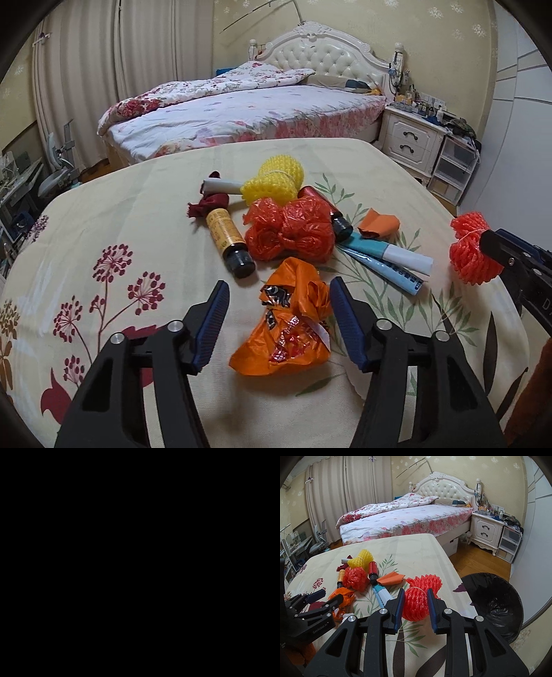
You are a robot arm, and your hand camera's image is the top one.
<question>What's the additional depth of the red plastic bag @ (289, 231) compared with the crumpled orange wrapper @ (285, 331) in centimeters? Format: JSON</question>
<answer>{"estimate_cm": 5.4}</answer>
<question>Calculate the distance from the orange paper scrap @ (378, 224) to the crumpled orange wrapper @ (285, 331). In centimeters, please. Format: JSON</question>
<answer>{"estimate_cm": 14.7}</answer>
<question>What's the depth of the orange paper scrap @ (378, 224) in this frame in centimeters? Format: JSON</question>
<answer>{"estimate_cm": 20.0}</answer>
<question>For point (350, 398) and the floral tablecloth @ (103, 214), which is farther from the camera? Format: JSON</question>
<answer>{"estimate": "floral tablecloth @ (103, 214)"}</answer>
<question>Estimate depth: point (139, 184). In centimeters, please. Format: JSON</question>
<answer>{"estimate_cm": 28.0}</answer>
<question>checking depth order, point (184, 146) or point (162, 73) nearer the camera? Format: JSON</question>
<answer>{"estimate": "point (184, 146)"}</answer>
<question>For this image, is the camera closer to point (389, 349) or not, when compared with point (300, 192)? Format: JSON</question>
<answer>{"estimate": true}</answer>
